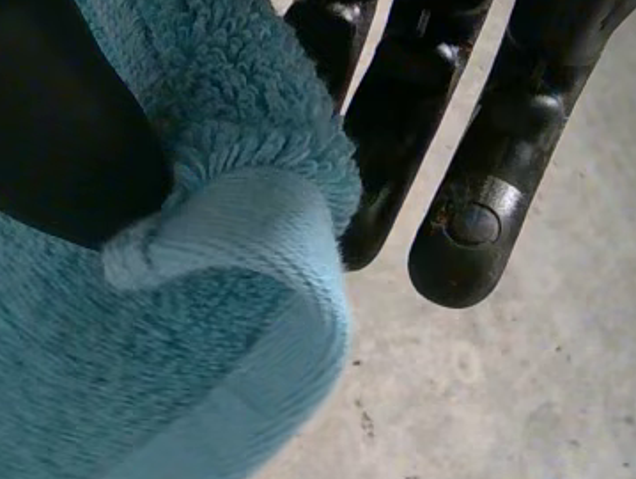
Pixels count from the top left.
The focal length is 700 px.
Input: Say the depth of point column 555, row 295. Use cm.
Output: Around 81 centimeters.
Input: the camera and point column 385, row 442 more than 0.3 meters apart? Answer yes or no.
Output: yes
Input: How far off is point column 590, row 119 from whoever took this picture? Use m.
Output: Estimated at 0.92 meters.
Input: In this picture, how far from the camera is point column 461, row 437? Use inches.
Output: Roughly 27 inches.
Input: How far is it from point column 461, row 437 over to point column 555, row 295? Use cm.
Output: Estimated: 21 centimeters.
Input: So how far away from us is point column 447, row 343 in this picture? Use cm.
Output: 72 centimeters or so.
